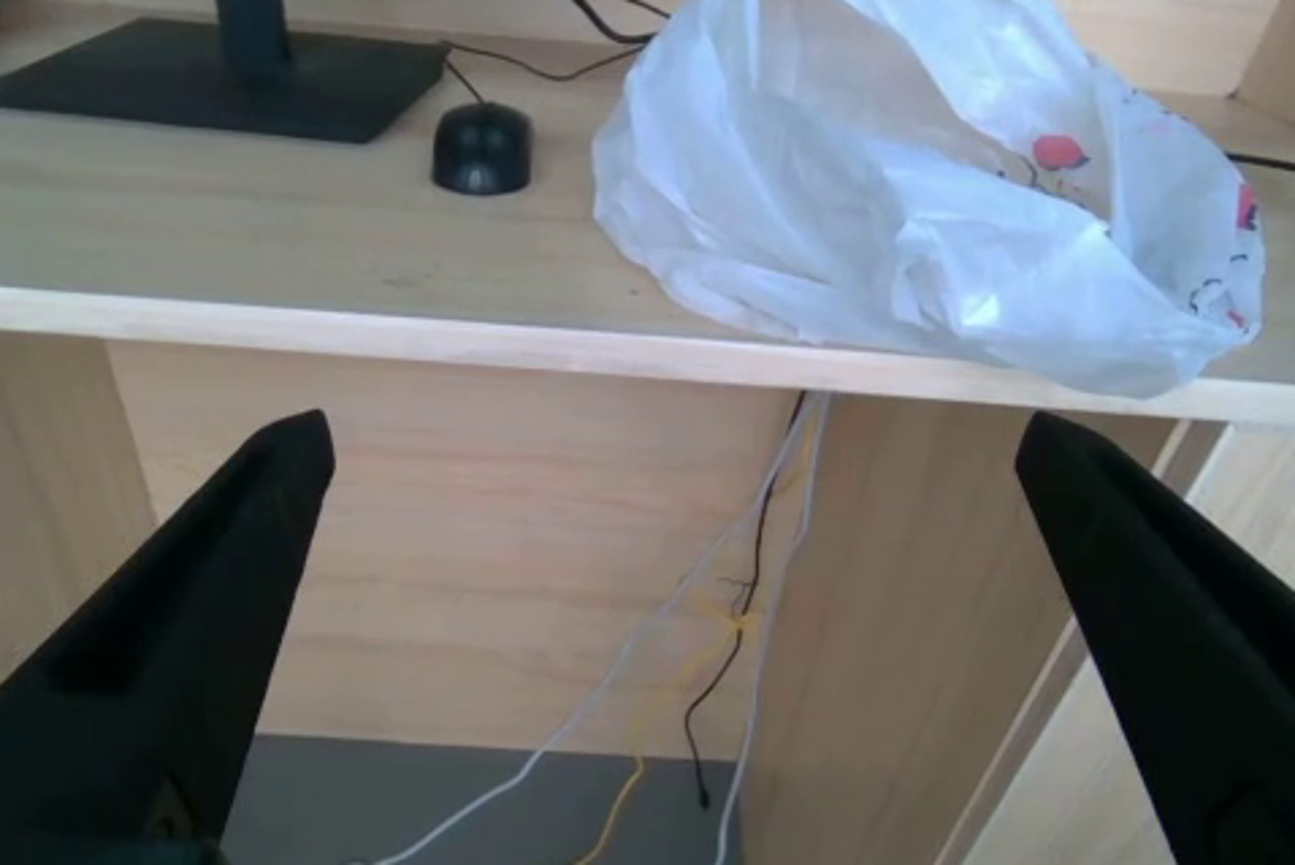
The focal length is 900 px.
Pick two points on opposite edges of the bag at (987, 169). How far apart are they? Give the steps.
True size ≈ 29.5 cm
Endpoints: (617, 106), (1258, 215)
Size in the image = sqrt((1258 - 617)^2 + (215 - 106)^2) = 650 px
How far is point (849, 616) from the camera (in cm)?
79.9
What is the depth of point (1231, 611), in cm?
9.2
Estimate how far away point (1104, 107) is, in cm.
43.5
